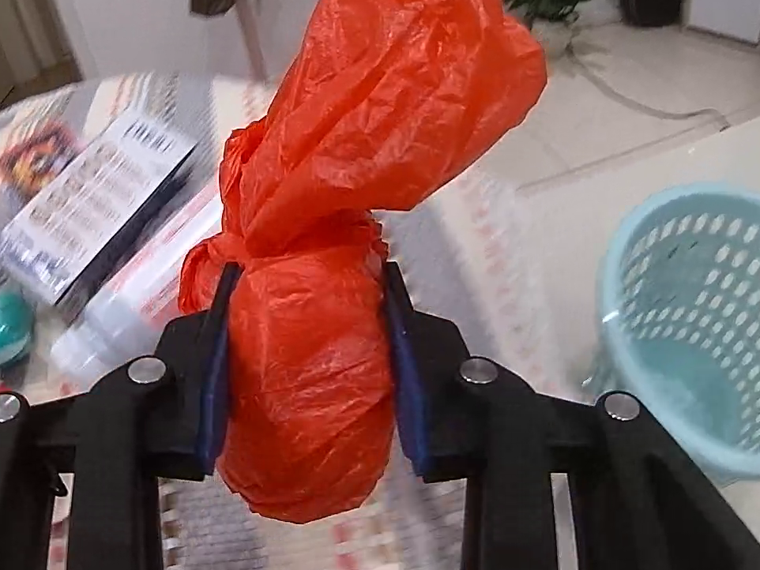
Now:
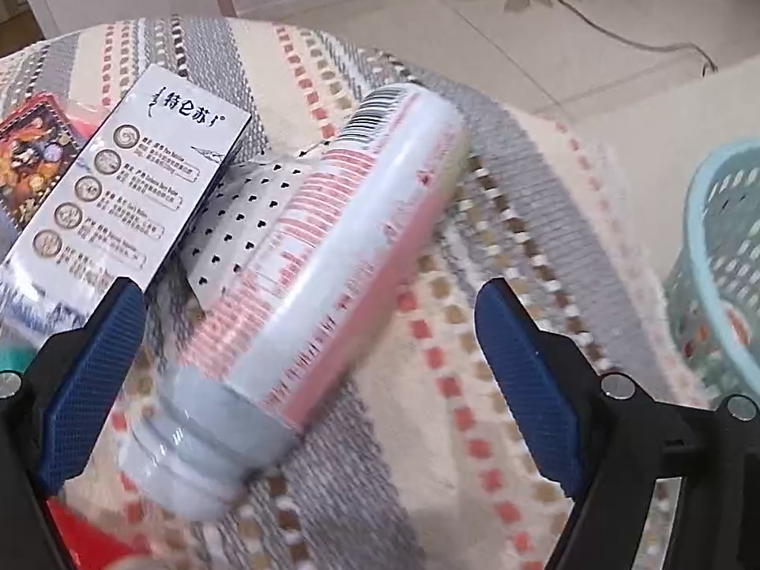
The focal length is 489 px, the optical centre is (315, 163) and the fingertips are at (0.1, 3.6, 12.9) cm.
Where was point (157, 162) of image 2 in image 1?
[124, 170]
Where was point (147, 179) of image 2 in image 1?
[114, 182]
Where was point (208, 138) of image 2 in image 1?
[162, 157]
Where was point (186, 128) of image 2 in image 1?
[148, 149]
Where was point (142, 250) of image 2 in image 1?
[101, 229]
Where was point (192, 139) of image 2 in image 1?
[150, 157]
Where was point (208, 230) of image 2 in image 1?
[157, 225]
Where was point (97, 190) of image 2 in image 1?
[79, 186]
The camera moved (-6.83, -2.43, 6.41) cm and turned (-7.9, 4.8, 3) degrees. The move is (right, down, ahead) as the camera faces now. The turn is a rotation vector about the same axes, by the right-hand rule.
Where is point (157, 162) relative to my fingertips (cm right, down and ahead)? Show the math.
In image 1: (124, 170)
Lens distortion: too large to triangulate
Depth ~ 18.7 cm
Right of the camera ~ -6.3 cm
Down from the camera ~ 0.0 cm
Offset = (right, down, depth) - fingertips = (-6.3, 0.0, 18.7) - (0.1, 3.6, 12.9) = (-6.4, -3.6, 5.8) cm
If I closed now, would that point be between the fingertips? no
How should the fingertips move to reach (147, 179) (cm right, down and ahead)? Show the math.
In image 1: (114, 182)
Lens distortion: too large to triangulate
Depth ~ 18.2 cm
Right of the camera ~ -6.5 cm
Down from the camera ~ 0.6 cm
Offset = (right, down, depth) - fingertips = (-6.5, 0.6, 18.2) - (0.1, 3.6, 12.9) = (-6.6, -3.0, 5.3) cm
If I closed now, would that point be between the fingertips? no
